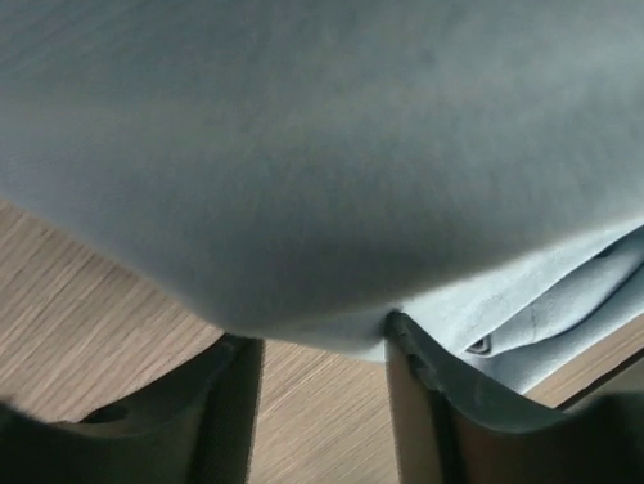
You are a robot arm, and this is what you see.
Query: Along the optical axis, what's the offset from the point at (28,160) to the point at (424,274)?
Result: 3.7 centimeters
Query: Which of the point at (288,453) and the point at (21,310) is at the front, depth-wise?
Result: the point at (21,310)
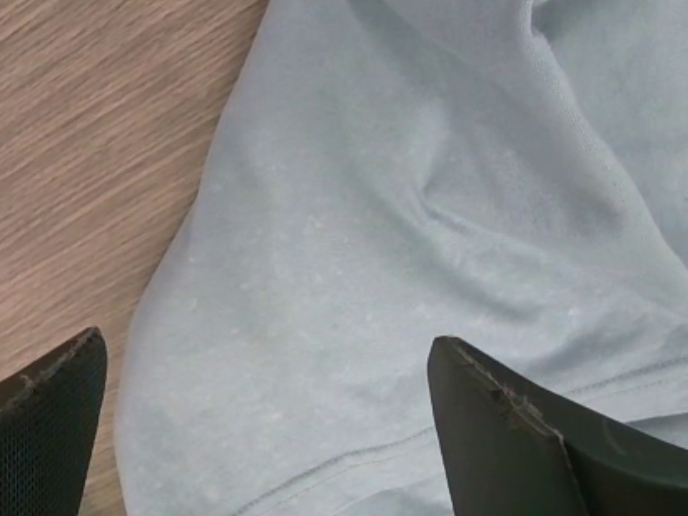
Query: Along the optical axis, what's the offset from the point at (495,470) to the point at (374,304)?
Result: 15.0 centimeters
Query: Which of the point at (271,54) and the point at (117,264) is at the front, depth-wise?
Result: the point at (271,54)
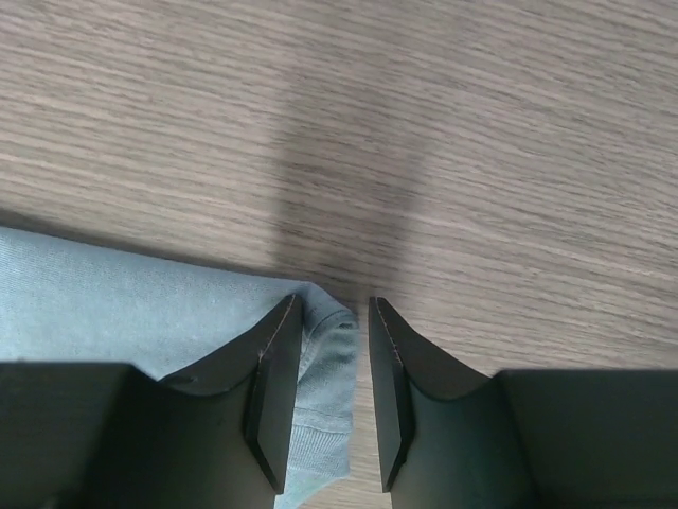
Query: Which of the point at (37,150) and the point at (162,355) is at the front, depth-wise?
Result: the point at (37,150)
